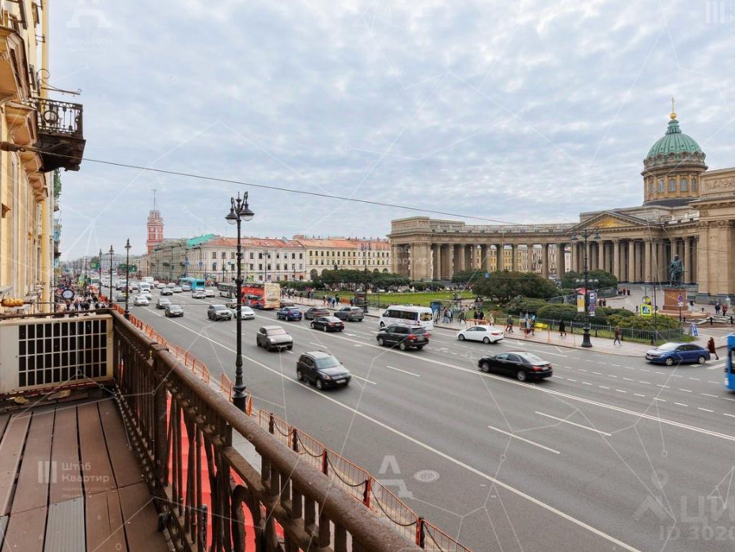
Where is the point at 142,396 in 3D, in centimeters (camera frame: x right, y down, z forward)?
(-198, 106, 442)

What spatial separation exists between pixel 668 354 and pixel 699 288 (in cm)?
3556

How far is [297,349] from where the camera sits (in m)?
25.6

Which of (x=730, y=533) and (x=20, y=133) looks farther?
(x=20, y=133)

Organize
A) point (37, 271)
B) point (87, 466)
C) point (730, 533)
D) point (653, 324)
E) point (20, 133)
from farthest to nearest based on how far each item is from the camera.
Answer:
1. point (653, 324)
2. point (37, 271)
3. point (20, 133)
4. point (730, 533)
5. point (87, 466)

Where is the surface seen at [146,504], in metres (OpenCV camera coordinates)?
(-1.63, 1.69, 3.72)

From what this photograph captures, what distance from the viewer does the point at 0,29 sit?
6.38m

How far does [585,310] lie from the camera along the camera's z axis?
3116cm

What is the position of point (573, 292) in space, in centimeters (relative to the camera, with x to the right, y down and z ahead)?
(2296, 182, 5158)

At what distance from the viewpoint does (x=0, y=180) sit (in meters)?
9.60

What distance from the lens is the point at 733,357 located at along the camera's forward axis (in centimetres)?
1692

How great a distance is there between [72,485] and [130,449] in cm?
79

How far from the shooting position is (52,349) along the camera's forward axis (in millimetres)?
6574

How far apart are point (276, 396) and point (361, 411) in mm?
3268

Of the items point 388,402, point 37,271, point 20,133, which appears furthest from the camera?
point 37,271

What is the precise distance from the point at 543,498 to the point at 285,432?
6.22 metres

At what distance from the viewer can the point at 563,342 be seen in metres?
30.3

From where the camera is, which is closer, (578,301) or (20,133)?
(20,133)

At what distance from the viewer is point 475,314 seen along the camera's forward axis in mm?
41446

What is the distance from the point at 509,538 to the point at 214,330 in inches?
1100

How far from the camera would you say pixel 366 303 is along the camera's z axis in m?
51.9

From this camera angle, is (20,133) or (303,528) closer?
(303,528)

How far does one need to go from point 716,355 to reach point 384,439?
75.0 feet
